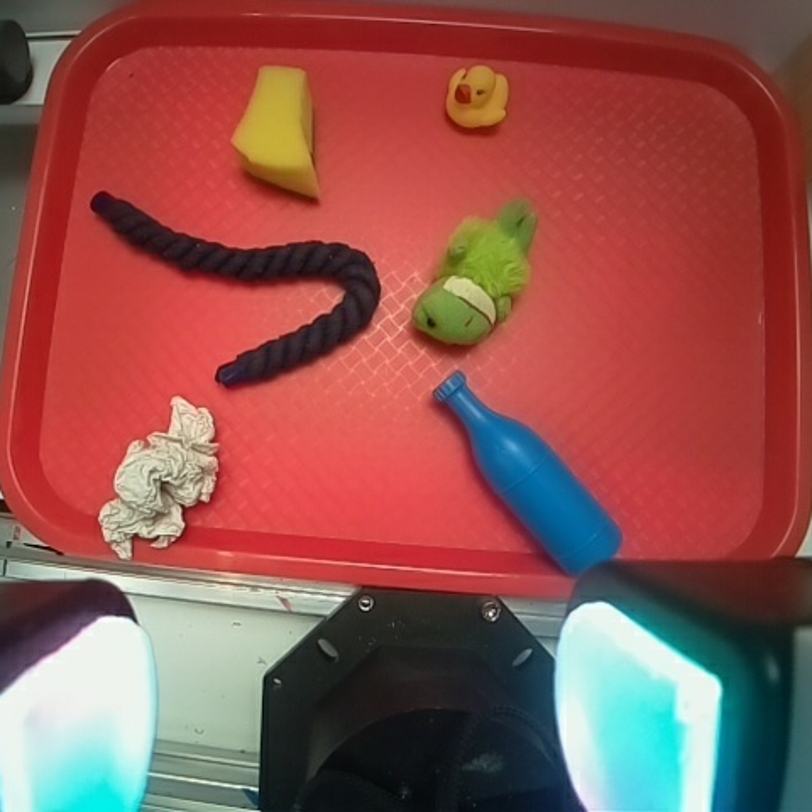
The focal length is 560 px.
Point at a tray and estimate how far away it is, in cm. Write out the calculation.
Position in the image: (652, 351)
Edges: (15, 272), (811, 323)
Size in the image = √((811 − 15)² + (323 − 272)²) = 798 px
True size ≈ 44.2 cm
Distance = focal length × true size / size in the image = 560 × 44.2 / 798 = 31.0 cm
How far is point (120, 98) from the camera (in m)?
0.331
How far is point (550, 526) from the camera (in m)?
0.269
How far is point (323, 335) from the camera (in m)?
0.302
